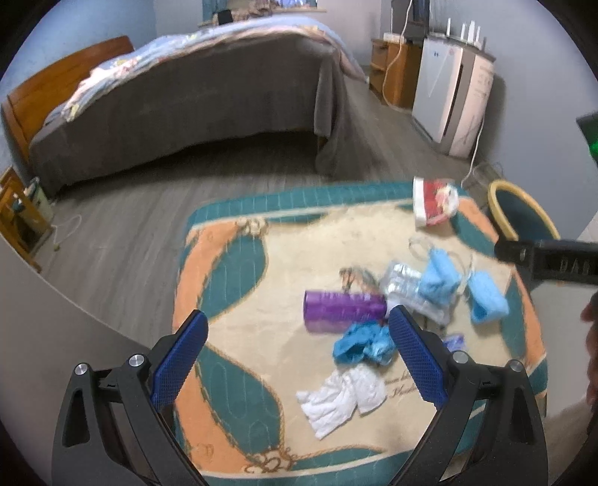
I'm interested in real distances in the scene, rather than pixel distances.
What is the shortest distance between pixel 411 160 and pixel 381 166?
0.592ft

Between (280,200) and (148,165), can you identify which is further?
(148,165)

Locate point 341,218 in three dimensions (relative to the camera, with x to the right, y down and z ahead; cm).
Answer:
(6.0, -4.0, 32.8)

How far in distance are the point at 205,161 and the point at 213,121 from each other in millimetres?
224

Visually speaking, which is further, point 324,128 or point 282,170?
point 282,170

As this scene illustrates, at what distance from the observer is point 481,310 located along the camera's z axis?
20.7cm

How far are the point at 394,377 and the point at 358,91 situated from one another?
1.96 meters

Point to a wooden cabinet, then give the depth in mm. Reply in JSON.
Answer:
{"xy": [396, 71], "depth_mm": 1088}

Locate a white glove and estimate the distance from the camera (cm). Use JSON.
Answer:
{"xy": [342, 396], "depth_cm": 18.2}

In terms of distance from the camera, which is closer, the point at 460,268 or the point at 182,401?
the point at 182,401

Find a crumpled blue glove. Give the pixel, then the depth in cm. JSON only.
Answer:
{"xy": [364, 342], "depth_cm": 19.1}

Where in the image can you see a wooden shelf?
(19, 221)

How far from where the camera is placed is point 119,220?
0.69 metres

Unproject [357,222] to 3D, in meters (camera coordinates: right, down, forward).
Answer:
(0.083, -0.035, 0.325)

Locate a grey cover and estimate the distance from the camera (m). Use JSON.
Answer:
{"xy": [187, 97], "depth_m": 0.600}

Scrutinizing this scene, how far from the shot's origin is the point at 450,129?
80.8cm

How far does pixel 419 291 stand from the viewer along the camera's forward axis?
0.23 metres

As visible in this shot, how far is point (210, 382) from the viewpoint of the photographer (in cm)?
19.8

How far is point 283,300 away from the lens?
26.0cm

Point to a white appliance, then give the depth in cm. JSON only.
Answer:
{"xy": [454, 101], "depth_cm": 69.1}

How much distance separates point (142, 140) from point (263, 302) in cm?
90.4

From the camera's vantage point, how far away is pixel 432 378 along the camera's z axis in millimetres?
61

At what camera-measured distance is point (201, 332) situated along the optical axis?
98 millimetres
